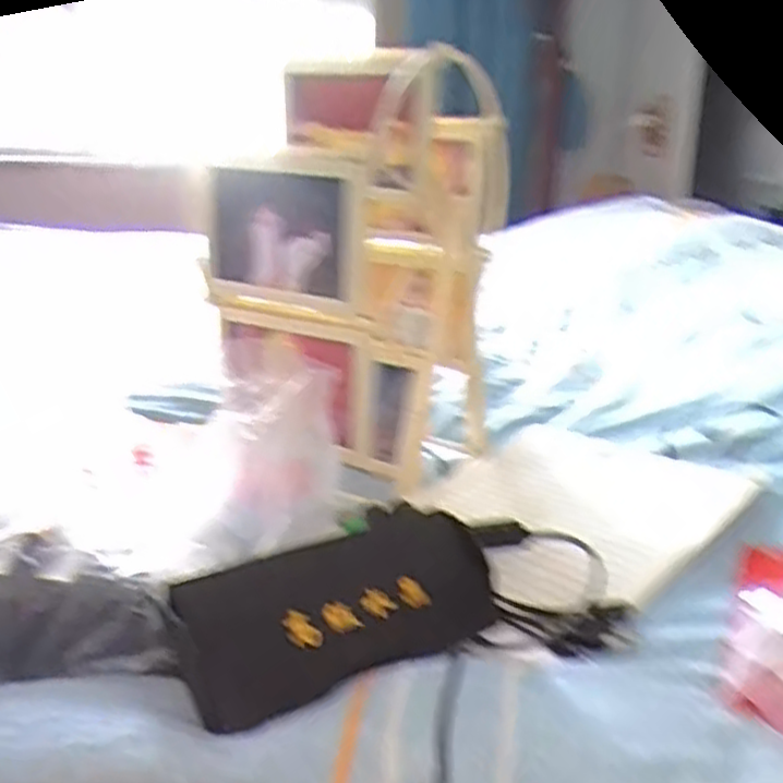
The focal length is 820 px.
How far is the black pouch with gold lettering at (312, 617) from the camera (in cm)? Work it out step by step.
Endpoints: (181, 669), (484, 555)
Actual size ≈ 14.7 cm
Size in pixels = √((484 - 181)² + (669 - 555)²) = 324 px
Distance = focal length · actual size / size in pixels = 820 · 14.7 / 324 = 37.2 cm
